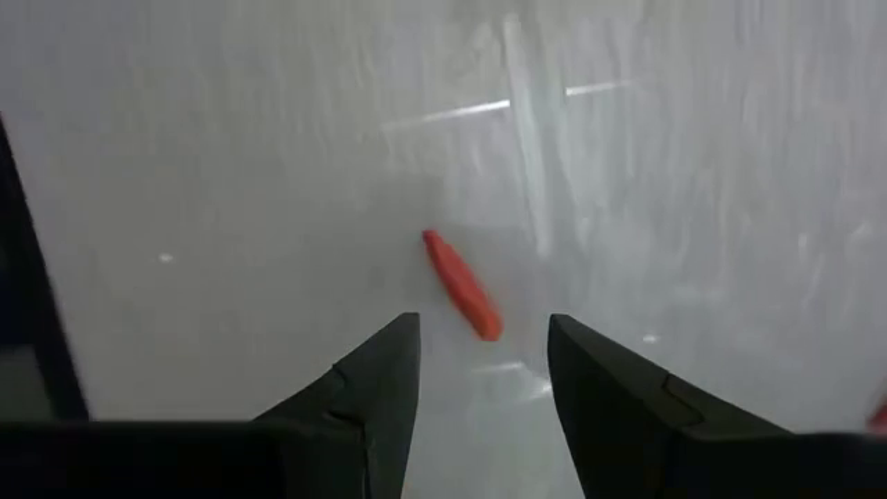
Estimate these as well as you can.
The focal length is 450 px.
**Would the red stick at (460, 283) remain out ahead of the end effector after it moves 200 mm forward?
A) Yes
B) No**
B

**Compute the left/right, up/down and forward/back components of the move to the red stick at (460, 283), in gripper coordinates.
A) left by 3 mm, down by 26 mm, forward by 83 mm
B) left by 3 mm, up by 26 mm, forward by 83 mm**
A

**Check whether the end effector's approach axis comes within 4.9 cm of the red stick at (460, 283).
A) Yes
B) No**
A

